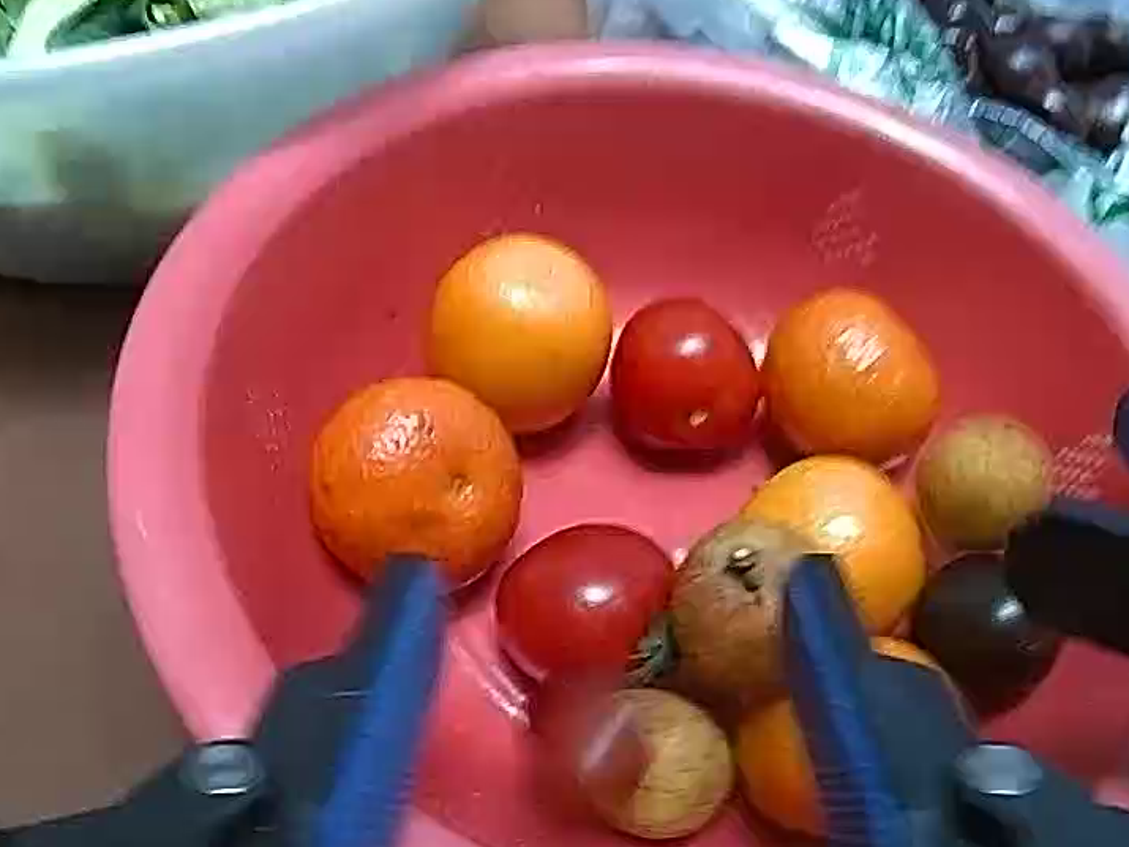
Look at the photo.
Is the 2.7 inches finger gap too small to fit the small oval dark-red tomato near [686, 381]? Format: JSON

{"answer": false}

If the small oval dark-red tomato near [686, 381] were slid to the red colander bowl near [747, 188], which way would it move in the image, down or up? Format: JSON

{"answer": "up"}

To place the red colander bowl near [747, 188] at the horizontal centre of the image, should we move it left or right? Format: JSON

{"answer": "left"}

